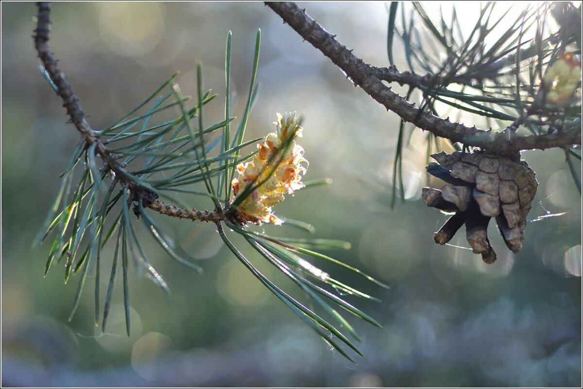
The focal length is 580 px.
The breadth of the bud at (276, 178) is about 2 cm.
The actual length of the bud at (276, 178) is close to 4 cm.
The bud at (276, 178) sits 18 cm from the camera.
